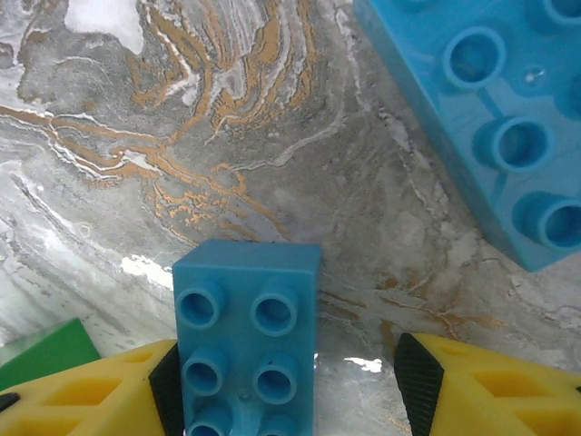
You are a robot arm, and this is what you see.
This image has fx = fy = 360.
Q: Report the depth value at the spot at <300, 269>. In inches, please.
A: 3.0 in or so.
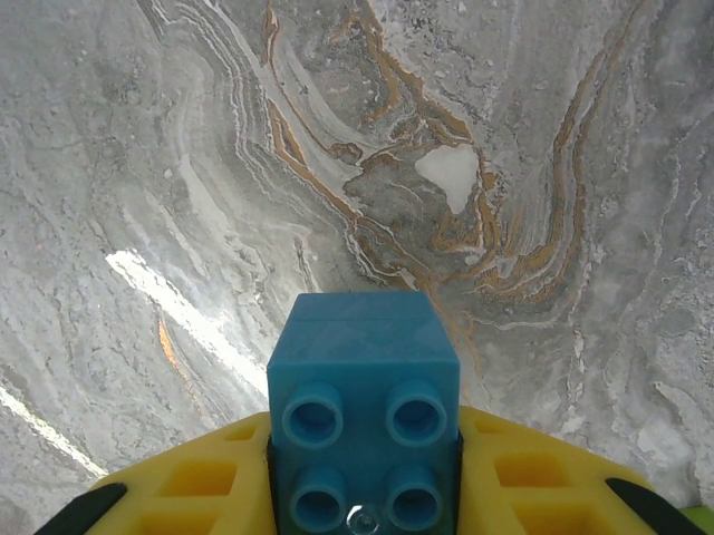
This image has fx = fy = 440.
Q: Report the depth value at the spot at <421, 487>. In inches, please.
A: 2.8 in or so.
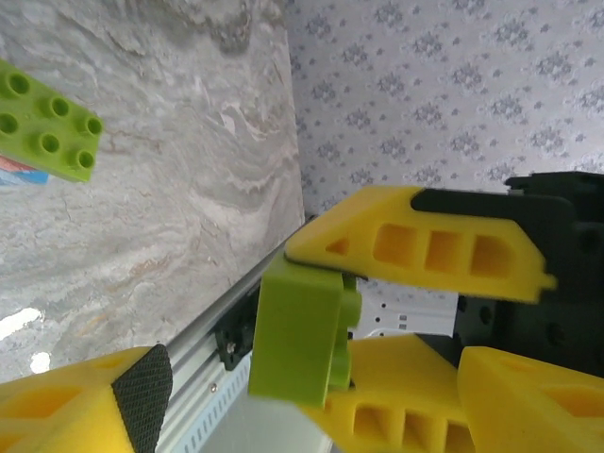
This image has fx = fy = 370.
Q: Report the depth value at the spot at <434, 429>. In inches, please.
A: 3.8 in or so.
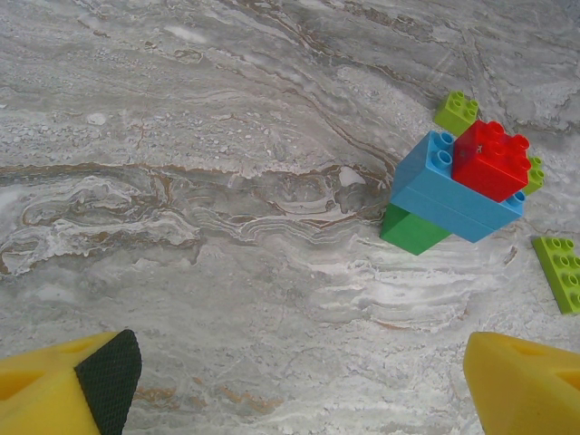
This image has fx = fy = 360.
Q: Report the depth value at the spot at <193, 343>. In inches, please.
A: 7.3 in or so.
